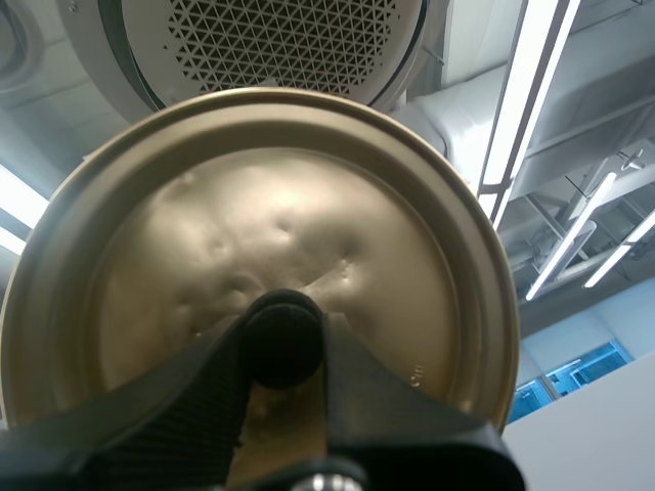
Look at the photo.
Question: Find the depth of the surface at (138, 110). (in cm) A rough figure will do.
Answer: 86 centimetres.

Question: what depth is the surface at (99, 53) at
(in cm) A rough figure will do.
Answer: 74 centimetres.

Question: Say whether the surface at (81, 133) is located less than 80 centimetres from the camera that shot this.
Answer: No.

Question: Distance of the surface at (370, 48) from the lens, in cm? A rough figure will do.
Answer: 97 centimetres.

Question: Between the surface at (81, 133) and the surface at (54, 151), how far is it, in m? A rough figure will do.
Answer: 0.15 metres.

